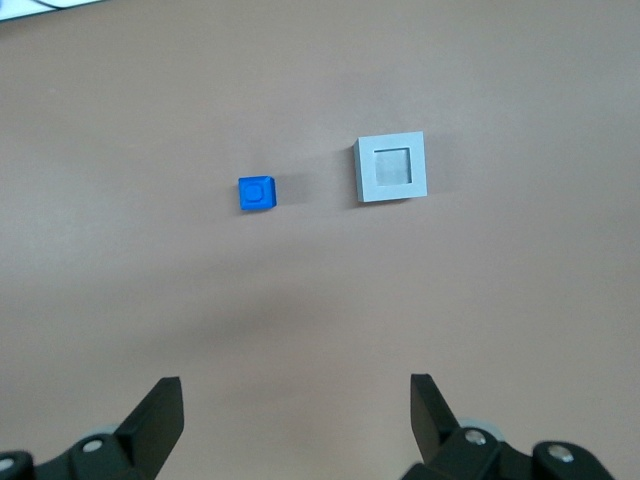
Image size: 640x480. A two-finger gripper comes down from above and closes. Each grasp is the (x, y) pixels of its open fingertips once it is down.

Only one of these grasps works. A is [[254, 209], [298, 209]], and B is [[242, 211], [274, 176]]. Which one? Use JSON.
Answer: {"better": "B", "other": "finger_hits_object"}

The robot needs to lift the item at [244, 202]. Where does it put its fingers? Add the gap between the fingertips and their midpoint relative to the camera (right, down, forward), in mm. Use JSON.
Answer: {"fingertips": [[235, 194], [279, 192]], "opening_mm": 65, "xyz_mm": [-97, -69, 560]}

